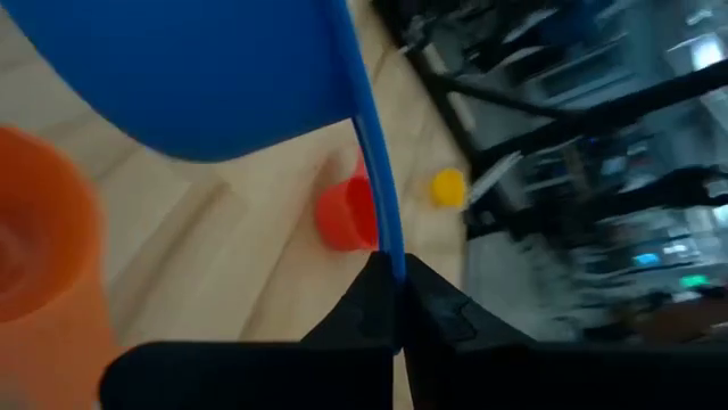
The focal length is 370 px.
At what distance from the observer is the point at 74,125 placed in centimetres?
22.2

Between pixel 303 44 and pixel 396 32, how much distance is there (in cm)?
67.6

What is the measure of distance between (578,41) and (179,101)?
14.941 ft

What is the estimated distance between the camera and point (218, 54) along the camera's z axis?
7.7 centimetres

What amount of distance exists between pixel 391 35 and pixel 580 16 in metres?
3.890

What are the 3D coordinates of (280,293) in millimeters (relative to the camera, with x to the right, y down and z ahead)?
(-74, 72, 315)

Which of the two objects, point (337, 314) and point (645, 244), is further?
point (645, 244)

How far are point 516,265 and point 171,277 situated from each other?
3480 millimetres

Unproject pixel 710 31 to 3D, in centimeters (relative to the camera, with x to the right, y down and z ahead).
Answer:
(306.4, -158.0, 325.8)

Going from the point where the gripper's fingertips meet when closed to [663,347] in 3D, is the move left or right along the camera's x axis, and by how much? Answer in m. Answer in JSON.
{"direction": "right", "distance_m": 0.019}

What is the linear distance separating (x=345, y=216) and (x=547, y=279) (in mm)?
3861

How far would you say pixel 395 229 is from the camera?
0.091 metres

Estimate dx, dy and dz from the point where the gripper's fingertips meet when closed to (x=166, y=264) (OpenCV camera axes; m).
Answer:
(-0.144, 0.018, 0.135)

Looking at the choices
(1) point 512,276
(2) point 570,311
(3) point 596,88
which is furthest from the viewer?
(3) point 596,88

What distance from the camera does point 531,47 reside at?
3776 mm

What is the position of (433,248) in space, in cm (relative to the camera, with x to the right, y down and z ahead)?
(10.6, 6.3, 58.0)

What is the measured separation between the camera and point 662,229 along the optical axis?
10.822 feet

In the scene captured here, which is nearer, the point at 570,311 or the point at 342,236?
the point at 342,236

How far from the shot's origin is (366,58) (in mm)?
574

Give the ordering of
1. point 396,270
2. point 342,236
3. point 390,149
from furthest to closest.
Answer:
1. point 390,149
2. point 342,236
3. point 396,270

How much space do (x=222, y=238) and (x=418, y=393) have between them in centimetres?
23.9

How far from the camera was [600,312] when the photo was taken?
3359 millimetres

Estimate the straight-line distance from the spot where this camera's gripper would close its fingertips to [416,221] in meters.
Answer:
0.457

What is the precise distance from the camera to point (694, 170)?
73.1 centimetres

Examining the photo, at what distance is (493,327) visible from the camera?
0.208 ft

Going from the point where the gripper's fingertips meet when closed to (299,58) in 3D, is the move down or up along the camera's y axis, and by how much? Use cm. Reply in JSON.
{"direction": "up", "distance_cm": 5.1}

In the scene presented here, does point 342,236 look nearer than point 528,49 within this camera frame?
Yes
